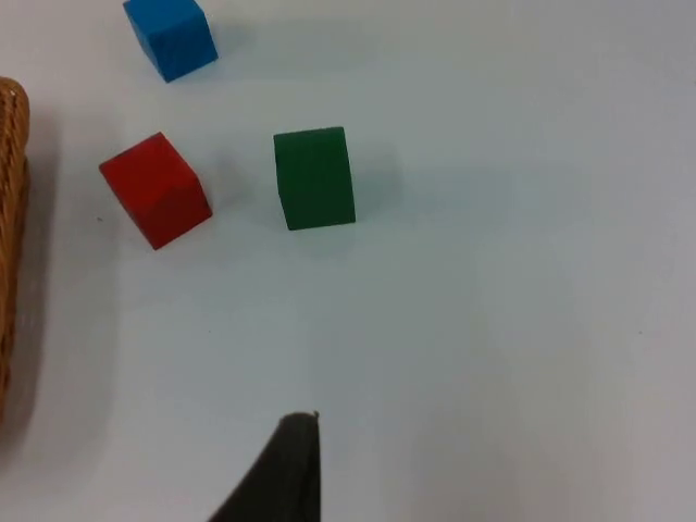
the red cube at [156, 185] measured width = 2.0 inches
object width the green cube at [312, 165] = 1.9 inches
range the basket at [20, 102] to the green cube at [312, 165] = 8.3 inches
